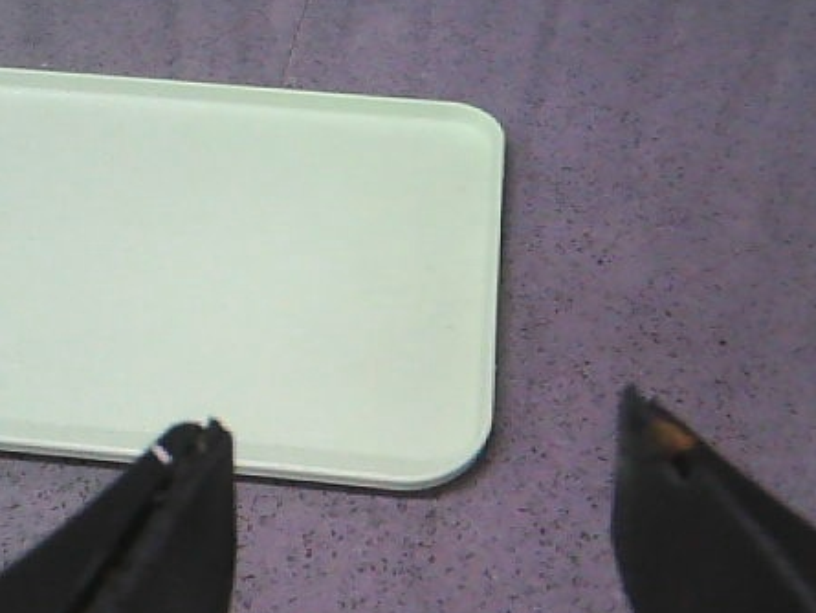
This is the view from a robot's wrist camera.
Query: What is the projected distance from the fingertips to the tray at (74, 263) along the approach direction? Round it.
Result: 0.31 m
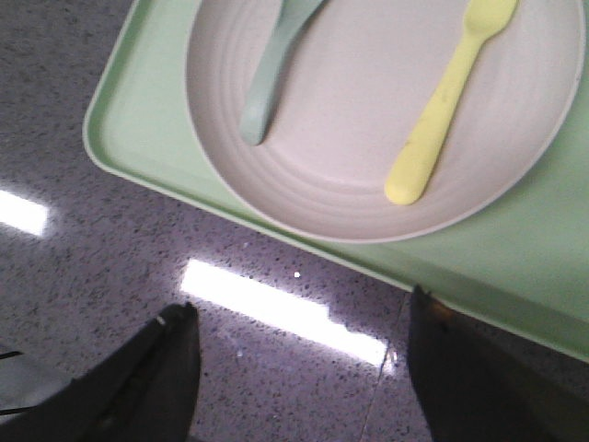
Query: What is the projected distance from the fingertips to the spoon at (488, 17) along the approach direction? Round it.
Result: 0.19 m
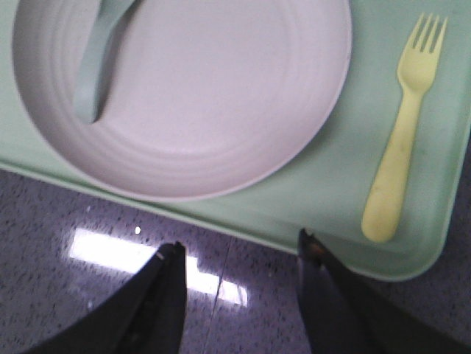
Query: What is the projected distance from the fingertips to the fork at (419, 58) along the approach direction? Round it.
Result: 0.17 m
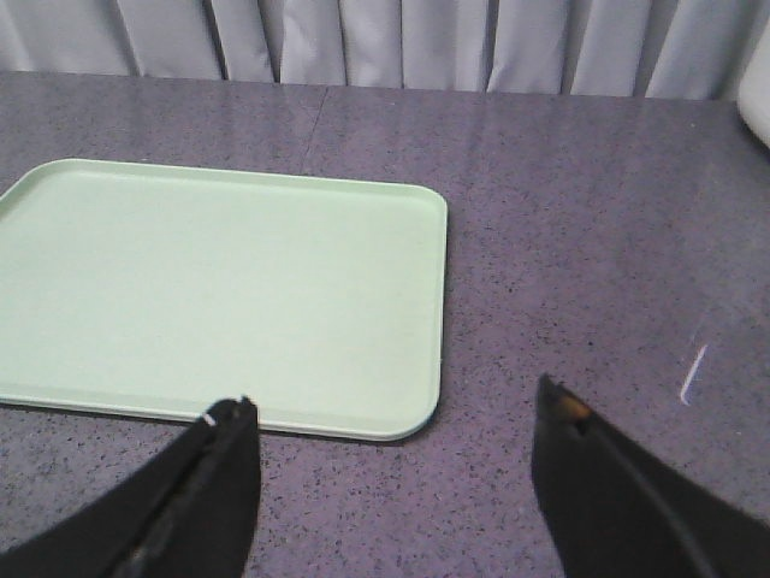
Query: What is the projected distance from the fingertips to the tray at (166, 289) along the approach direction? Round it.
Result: 0.30 m
